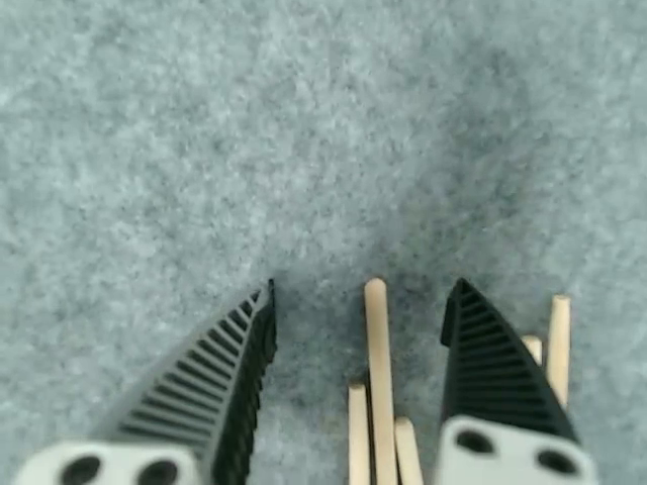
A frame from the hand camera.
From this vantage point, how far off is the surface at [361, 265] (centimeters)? That's 12.5 centimeters.
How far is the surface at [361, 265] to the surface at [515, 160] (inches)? That's roughly 2.0 inches.
